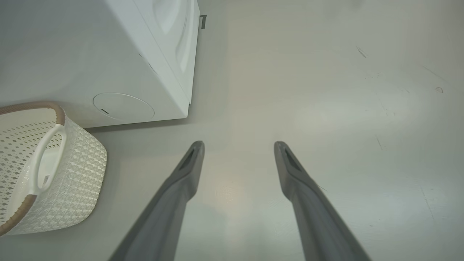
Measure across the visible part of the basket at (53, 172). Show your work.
True size ≈ 22.5 cm
Opposite edges: (53, 103), (53, 230)
Size in pixels = 230 − 103 = 127 px
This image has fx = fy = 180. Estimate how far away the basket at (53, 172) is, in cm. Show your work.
Depth = focal length × true size / size in pixels = 180 × 22.5 / 127 = 31.9 cm
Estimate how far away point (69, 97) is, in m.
0.321
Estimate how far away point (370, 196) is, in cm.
31.1
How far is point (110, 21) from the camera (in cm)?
20.6
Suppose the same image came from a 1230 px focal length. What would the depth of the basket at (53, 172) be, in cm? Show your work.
Depth = focal length × true size / size in pixels = 1230 × 22.5 / 127 = 217.9 cm
